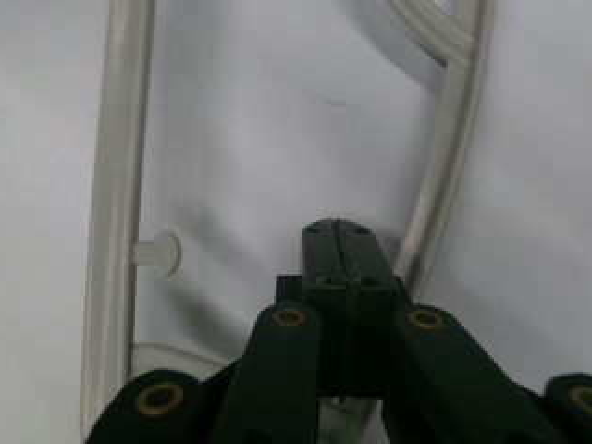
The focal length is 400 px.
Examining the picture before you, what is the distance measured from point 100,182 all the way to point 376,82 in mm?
80

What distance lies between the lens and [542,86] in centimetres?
11.7

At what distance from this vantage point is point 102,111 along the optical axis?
93 millimetres

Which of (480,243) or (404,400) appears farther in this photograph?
(480,243)

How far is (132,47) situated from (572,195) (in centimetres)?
12.3

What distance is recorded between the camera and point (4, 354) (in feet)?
0.37

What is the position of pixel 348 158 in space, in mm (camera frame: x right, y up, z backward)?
(15, 18, -116)

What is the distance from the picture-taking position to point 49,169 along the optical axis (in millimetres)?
119

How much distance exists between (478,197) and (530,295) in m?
0.03

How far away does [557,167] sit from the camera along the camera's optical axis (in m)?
0.11

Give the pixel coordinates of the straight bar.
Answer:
(117, 185)

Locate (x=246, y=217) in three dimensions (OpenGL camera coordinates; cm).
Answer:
(-1.4, 0.1, -11.5)

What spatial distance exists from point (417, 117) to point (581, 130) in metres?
0.05

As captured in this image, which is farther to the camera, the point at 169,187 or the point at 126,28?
the point at 169,187

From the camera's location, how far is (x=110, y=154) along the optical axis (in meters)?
0.09

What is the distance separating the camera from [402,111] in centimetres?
11.8

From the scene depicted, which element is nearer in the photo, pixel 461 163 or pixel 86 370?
pixel 86 370

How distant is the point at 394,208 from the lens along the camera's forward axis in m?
0.11
